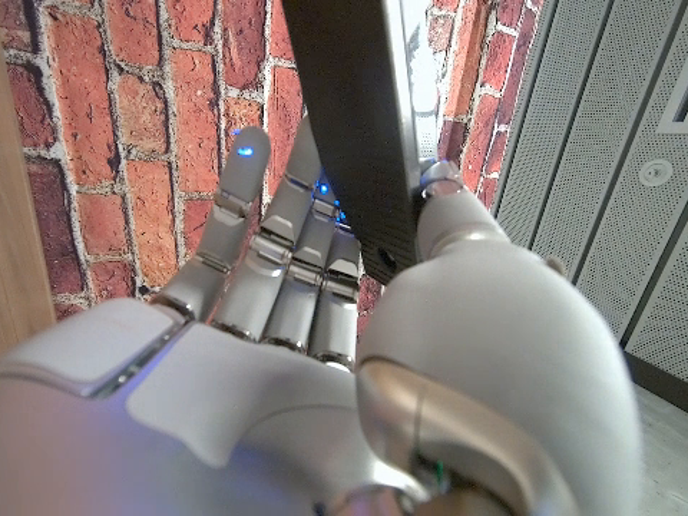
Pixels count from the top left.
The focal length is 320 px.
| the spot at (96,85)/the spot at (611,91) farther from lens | spot at (611,91) |
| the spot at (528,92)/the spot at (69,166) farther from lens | spot at (528,92) |
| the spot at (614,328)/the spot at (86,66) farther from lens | spot at (614,328) |
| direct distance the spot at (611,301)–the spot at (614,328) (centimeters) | 8.6 |
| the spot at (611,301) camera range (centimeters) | 118.5 |
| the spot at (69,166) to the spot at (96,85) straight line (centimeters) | 10.7 |
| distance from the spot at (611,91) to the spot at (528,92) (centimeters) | 27.0 |
